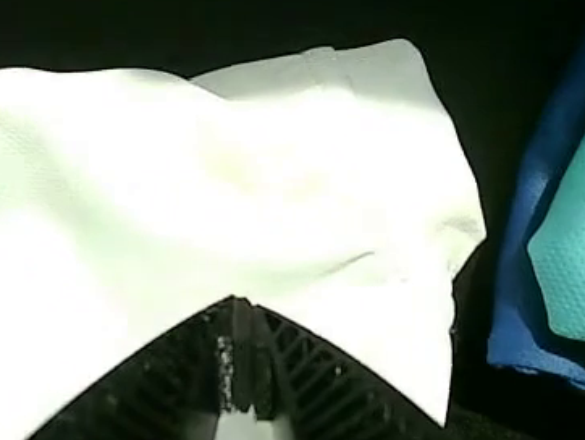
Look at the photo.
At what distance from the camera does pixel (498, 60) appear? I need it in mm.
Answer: 201 mm
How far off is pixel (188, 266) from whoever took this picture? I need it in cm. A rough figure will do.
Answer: 16 cm
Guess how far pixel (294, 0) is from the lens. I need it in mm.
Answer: 199 mm
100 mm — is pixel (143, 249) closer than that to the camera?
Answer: no
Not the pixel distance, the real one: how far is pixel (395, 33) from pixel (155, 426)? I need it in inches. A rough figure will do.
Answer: 5 in
